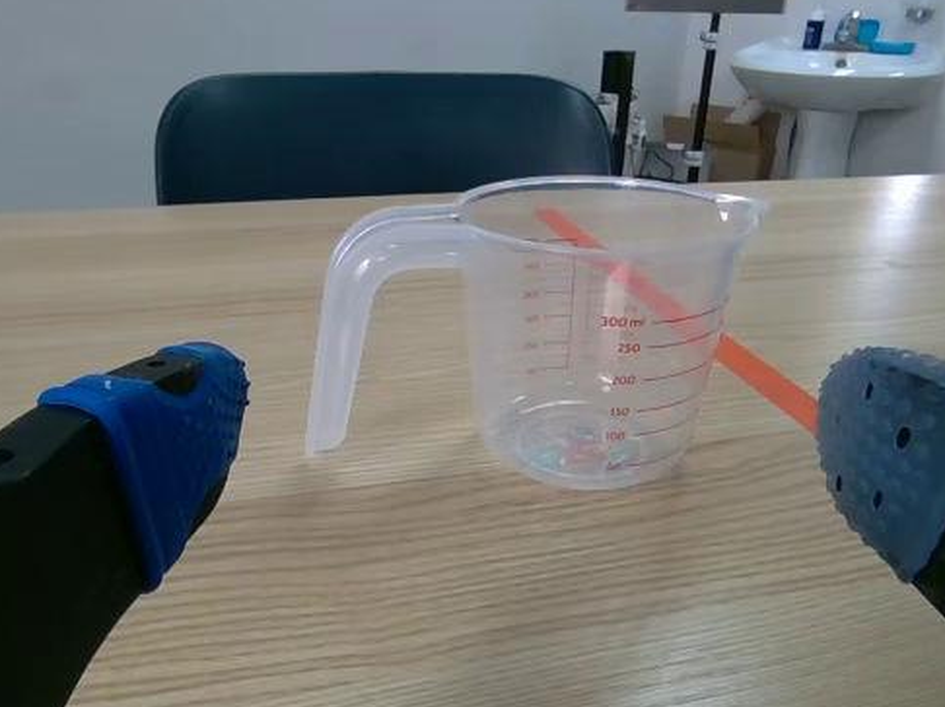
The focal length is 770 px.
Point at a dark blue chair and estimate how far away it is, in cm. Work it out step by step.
Location: (376, 136)
Edge pixels: (157, 141), (605, 122)
Apparent span = √((605 - 157)² + (141 - 122)²) = 448 px
Actual span ≈ 42.7 cm
Depth = focal length · actual span / apparent span = 770 · 42.7 / 448 = 73.4 cm
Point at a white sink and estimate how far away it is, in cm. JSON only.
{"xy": [837, 57], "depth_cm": 216.2}
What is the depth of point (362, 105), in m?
0.727
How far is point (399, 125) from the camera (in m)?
0.738
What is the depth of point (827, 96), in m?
2.048
